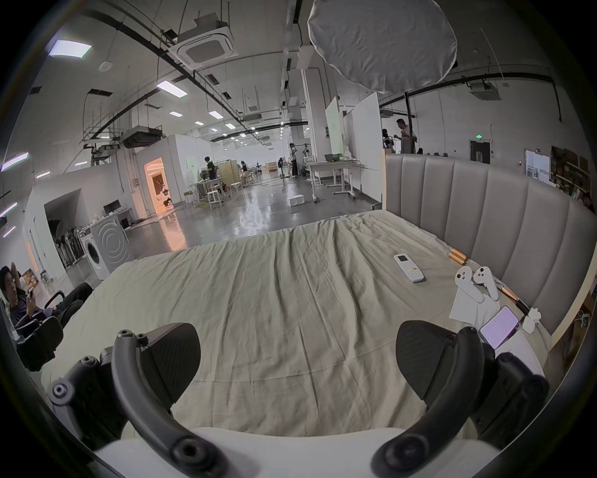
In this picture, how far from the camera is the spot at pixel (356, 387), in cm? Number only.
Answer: 23.9
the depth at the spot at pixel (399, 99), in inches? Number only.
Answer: 217.3
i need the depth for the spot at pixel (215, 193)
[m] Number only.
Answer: 4.595
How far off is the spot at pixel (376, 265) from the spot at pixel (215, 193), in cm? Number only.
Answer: 502.0
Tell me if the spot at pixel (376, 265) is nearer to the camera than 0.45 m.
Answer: No
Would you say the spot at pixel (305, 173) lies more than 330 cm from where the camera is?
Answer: Yes
